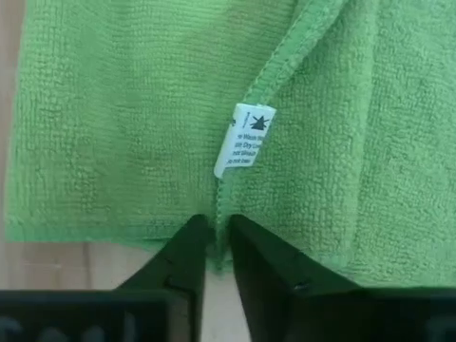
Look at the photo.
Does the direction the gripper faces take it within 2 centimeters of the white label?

no

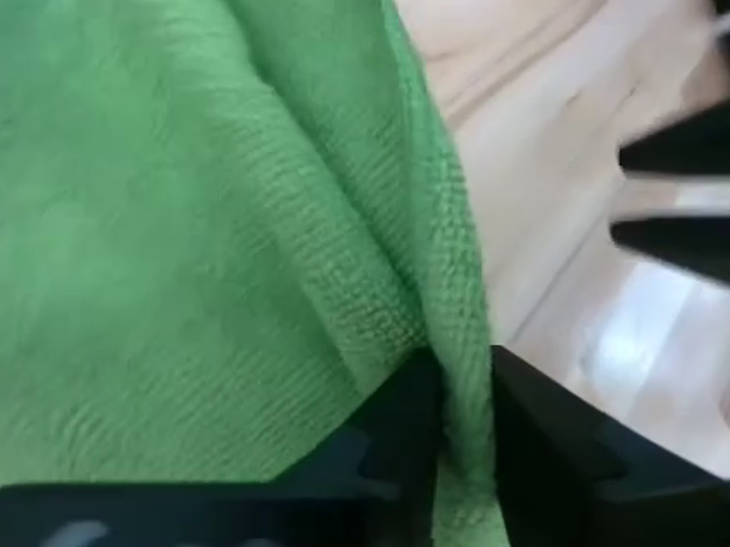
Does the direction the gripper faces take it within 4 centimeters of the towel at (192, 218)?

no

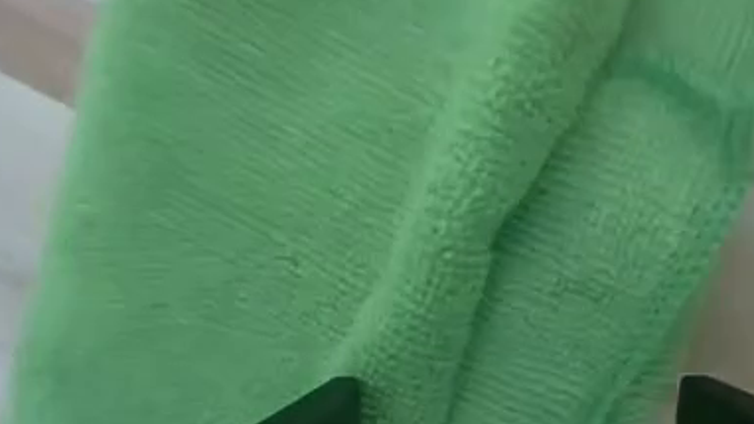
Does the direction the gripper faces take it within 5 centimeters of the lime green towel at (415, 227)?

yes

